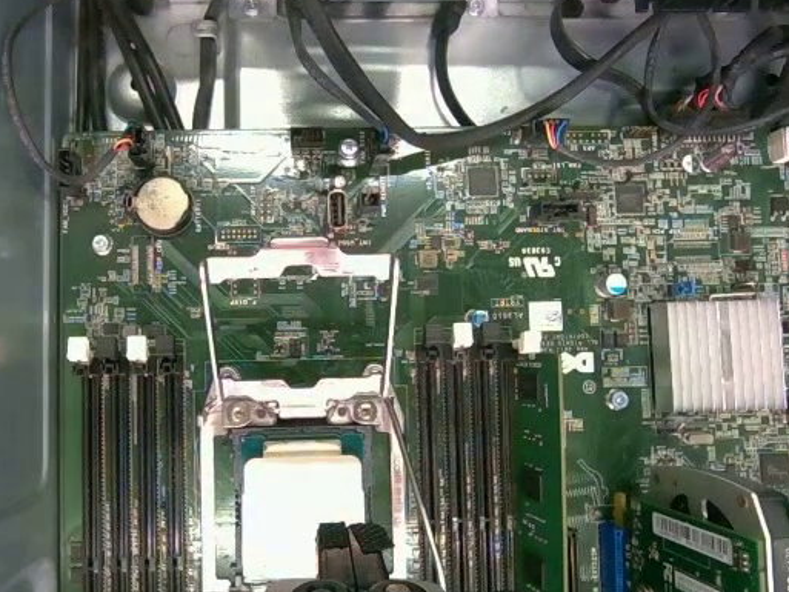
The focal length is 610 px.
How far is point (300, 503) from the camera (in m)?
0.22
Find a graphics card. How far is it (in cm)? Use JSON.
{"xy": [715, 586], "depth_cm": 17.4}
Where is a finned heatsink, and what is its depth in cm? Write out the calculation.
Location: (723, 349)
Endpoints: (721, 300), (728, 412)
Size in pixels = √((728 − 721)² + (412 − 300)²) = 112 px
Actual size ≈ 4.2 cm
Distance from the camera = focal length × actual size / size in pixels = 610 × 4.2 / 112 = 22.9 cm
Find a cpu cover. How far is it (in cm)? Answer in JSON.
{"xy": [302, 402], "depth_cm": 22.5}
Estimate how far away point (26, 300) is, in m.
0.21
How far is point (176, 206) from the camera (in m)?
0.23
